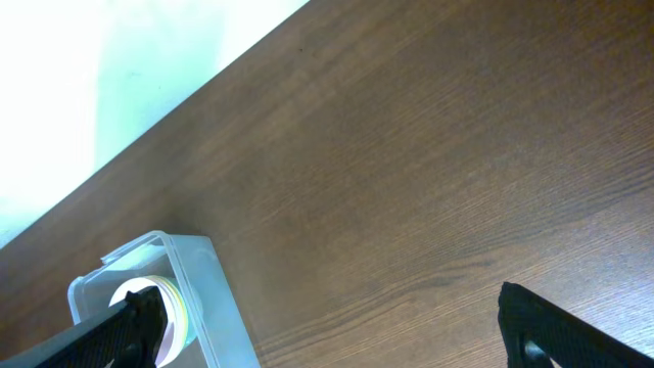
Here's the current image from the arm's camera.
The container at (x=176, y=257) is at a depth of 39.7cm.
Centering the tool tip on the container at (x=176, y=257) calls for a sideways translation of 17.9cm left.
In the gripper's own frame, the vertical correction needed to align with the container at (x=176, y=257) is 17.5cm down.
